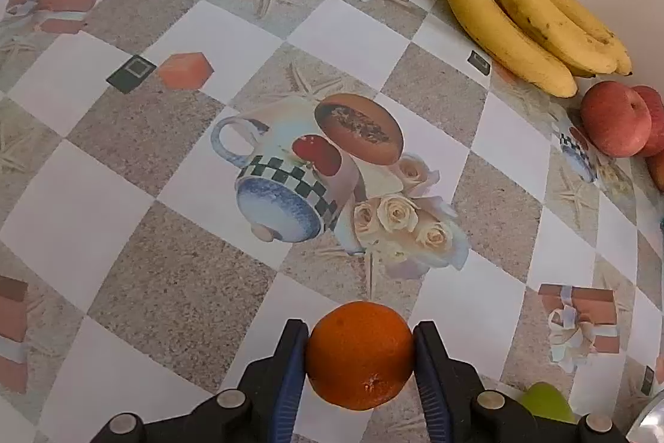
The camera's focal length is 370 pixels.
Verify: width of the orange > 0.022 m?
Yes.
How far away from the viewer does the orange sit?
Around 0.112 m.
